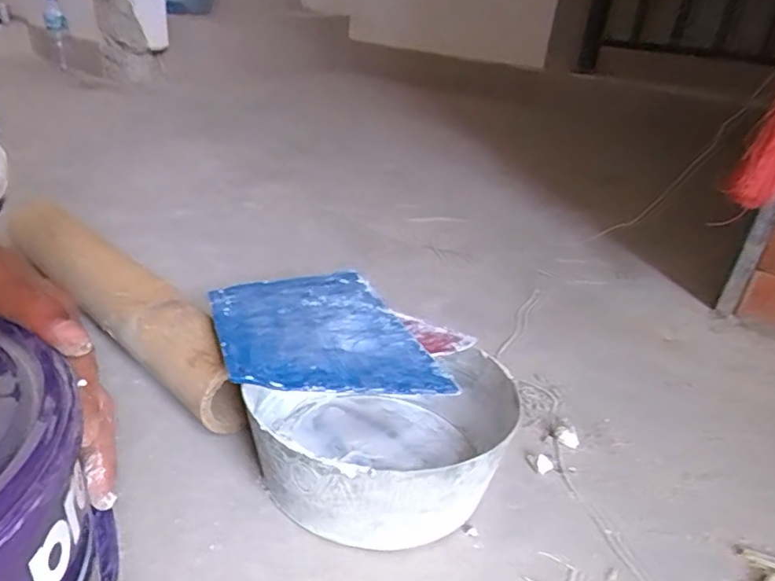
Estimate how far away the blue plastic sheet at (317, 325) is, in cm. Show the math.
Edge pixels: (228, 375), (450, 375)
True span: about 17.2 cm
Span in pixels = 450 - 228 = 222 px
Focal length: about 590 px
Depth = focal length * true span / span in pixels = 590 * 17.2 / 222 = 45.7 cm
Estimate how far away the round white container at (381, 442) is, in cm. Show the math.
Edge pixels: (245, 409), (521, 409)
True span: about 19.5 cm
Span in pixels = 521 - 245 = 276 px
Depth = focal length * true span / span in pixels = 590 * 19.5 / 276 = 41.7 cm
